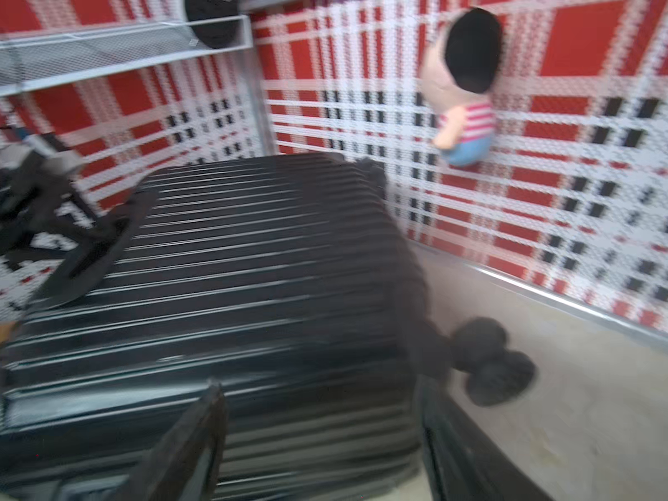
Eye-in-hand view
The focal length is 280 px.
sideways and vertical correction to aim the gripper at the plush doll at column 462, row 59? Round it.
It needs 0.17 m to the right and 0.13 m up.
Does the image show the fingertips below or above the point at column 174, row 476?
The fingertips appear above the point at column 174, row 476 in the image.
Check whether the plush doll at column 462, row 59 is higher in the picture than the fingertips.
Yes.
